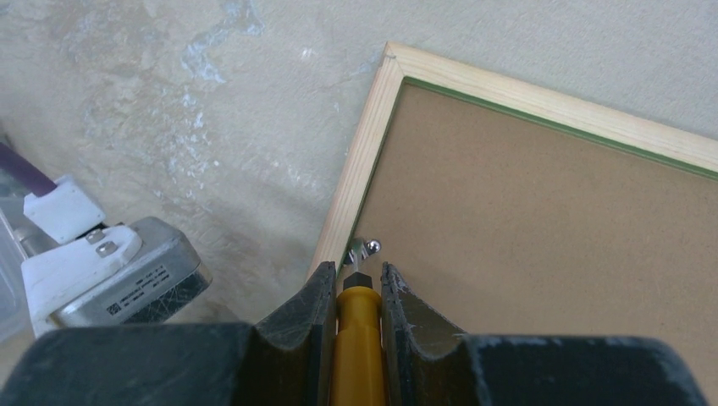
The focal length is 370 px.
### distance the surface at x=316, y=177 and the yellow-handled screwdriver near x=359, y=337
Somewhere around 0.124m.

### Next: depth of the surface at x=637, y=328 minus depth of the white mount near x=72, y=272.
It's 0.081m farther away.

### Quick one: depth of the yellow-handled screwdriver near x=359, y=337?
0.104m or so.

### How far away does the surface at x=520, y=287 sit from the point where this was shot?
It's about 0.198m away.

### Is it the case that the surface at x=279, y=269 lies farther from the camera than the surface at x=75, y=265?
yes

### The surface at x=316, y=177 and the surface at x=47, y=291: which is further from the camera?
The surface at x=316, y=177.

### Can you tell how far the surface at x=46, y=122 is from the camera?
The surface at x=46, y=122 sits about 0.225m away.

